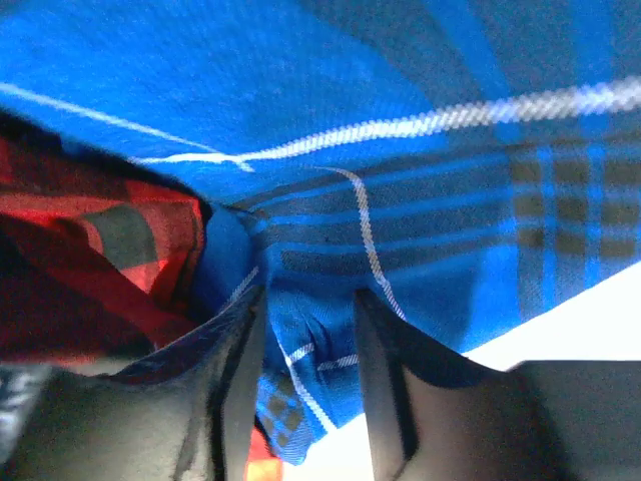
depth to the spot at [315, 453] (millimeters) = 172
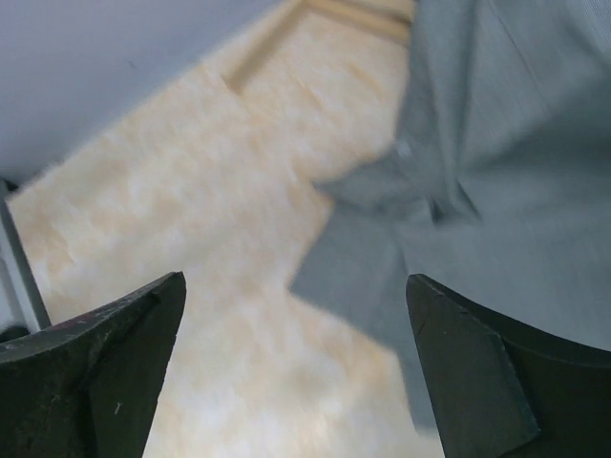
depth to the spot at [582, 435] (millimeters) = 61
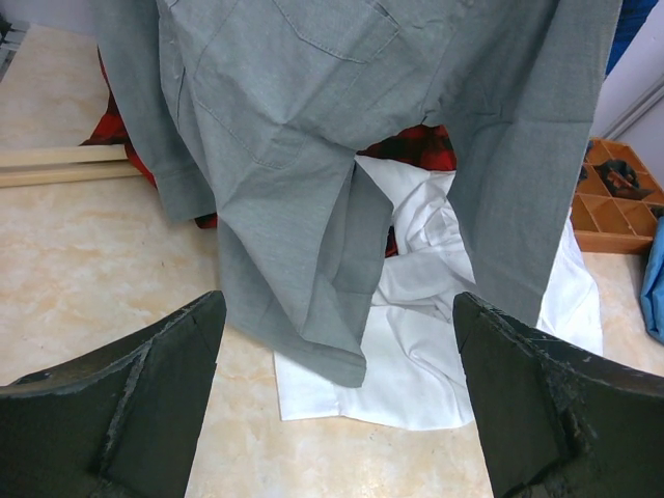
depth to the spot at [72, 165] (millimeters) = 446
